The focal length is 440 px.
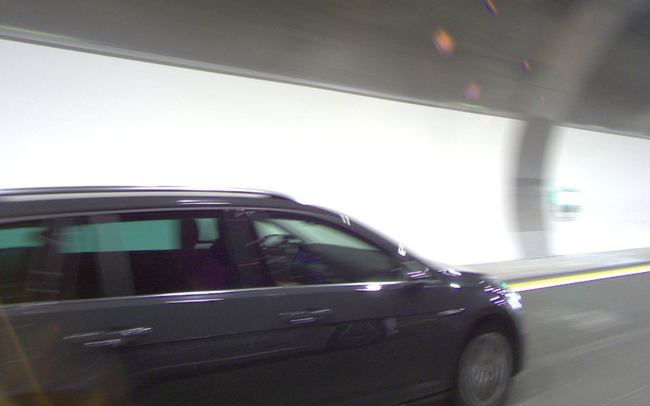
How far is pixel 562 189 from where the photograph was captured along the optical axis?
11.1 meters

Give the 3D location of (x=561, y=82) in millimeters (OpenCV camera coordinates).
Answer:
(5324, -2609, 9946)

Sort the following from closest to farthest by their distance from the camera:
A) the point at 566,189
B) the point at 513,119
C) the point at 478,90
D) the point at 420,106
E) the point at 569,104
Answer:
the point at 420,106, the point at 478,90, the point at 513,119, the point at 569,104, the point at 566,189

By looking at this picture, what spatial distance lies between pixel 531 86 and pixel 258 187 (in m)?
6.46

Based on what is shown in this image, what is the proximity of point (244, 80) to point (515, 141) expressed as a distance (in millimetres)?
6534

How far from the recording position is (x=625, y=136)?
40.2 feet

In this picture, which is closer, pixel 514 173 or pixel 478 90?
pixel 478 90

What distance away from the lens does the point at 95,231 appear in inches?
73.1

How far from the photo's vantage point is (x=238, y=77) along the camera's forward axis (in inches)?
248

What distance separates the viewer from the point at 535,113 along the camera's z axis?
32.6 ft

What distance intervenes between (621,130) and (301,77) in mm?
9871

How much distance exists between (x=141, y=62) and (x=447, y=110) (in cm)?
569

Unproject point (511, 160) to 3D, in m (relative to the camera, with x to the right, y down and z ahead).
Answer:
(4.22, -0.93, 10.02)

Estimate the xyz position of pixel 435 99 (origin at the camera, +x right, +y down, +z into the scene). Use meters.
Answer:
(2.09, -1.90, 8.36)

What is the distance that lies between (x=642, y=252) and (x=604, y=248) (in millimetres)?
811

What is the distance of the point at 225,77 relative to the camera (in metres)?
6.20

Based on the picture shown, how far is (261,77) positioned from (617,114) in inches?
396

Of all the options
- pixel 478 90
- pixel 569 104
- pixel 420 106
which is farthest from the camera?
pixel 569 104

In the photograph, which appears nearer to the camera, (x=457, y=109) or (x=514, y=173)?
(x=457, y=109)

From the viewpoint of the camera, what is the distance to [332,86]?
7127 millimetres

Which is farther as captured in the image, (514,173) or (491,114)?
(514,173)

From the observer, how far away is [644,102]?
469 inches

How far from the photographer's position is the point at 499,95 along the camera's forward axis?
30.1ft
